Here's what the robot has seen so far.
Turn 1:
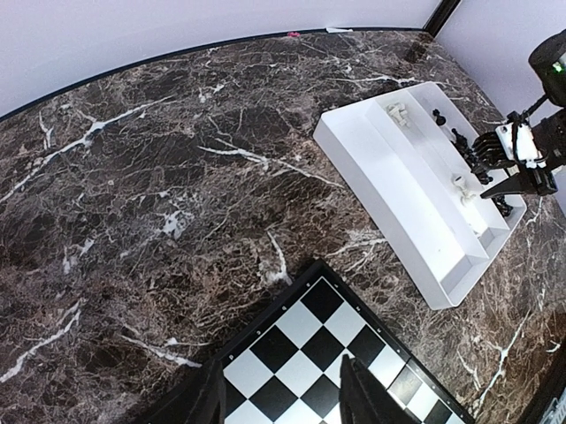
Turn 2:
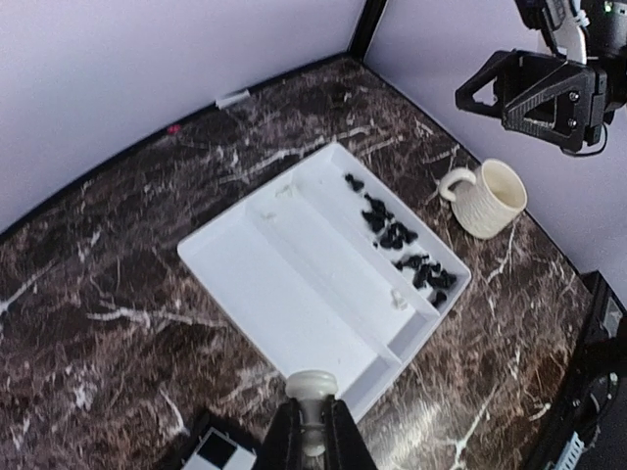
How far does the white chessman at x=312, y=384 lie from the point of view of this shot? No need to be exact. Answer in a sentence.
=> The camera depth at the white chessman at x=312, y=384 is 0.09 m.
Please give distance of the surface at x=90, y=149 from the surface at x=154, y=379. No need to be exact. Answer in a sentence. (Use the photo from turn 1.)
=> As the crow flies, the surface at x=90, y=149 to the surface at x=154, y=379 is 0.25 m.
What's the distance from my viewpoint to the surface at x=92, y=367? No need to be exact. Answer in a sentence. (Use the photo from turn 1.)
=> The distance between the lens and the surface at x=92, y=367 is 0.21 m.
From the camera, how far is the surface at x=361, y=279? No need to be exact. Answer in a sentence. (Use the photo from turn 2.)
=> The camera sees the surface at x=361, y=279 at a depth of 0.41 m.
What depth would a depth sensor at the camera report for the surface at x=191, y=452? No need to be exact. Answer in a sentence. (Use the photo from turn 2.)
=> Relative to the camera, the surface at x=191, y=452 sits at a depth of 0.27 m.
